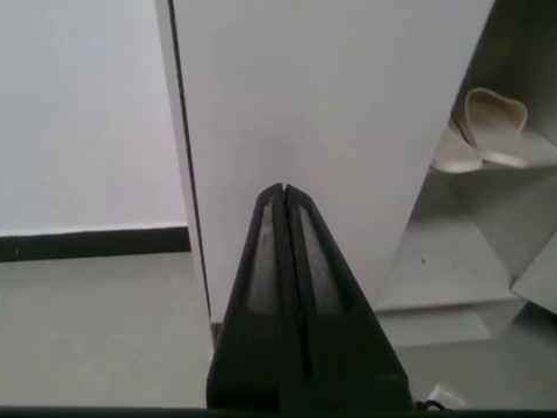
Say which is nearer to the lens: the spot at (101,158) or the white slippers at pixel (486,125).
white slippers at pixel (486,125)
Say which is nearer to the lens: the spot at (346,128) or the spot at (483,252).
spot at (346,128)
Say which is nearer to the lens: the spot at (277,34) or the spot at (228,267).
spot at (277,34)
How far is it from the white slippers at pixel (486,125) over to the spot at (63,376), in mm? Digits only.
679
How far is the spot at (277,34) located from the spot at (228,267), in mm? Digits only.
232
